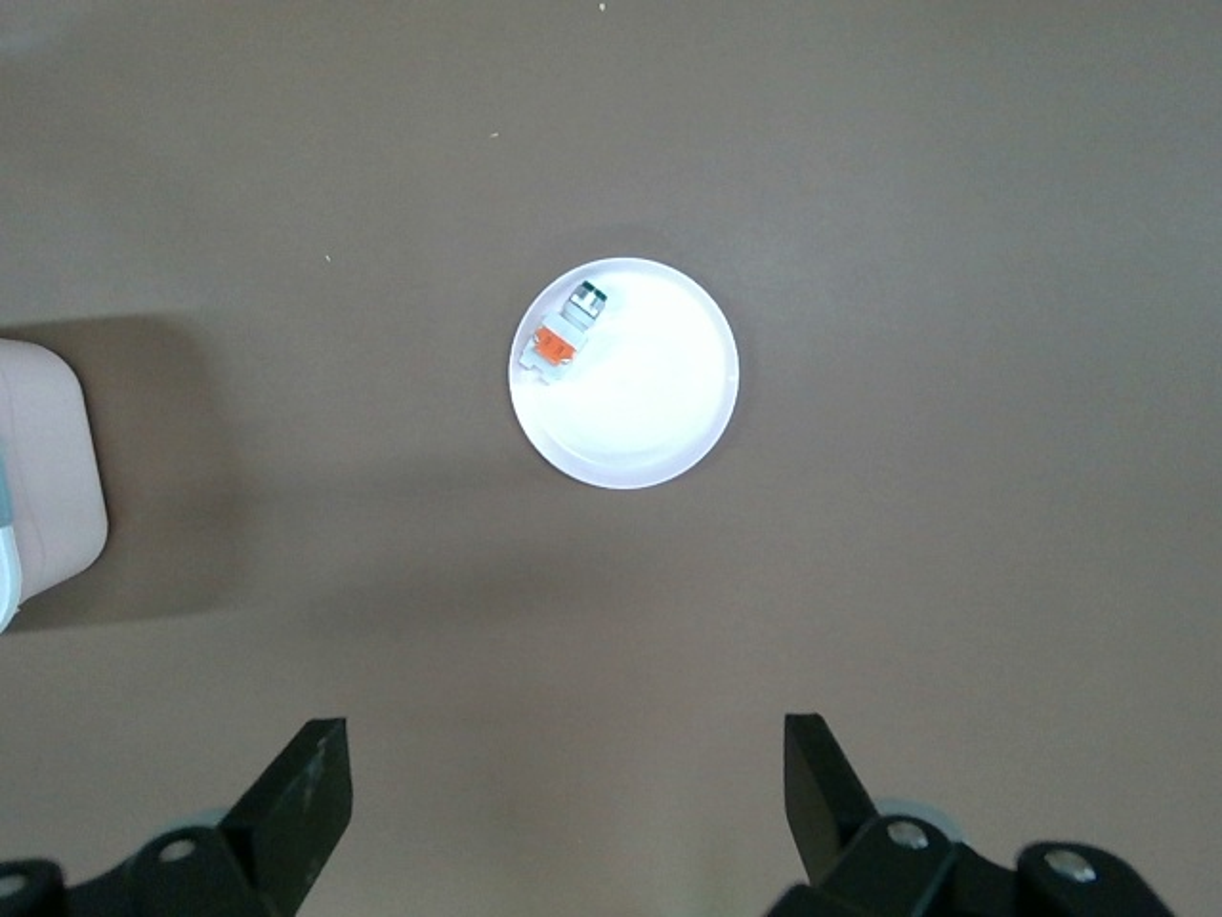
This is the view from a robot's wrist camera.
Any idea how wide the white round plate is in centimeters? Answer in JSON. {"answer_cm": 18.6}
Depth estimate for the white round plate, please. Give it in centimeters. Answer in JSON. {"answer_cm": 60.6}
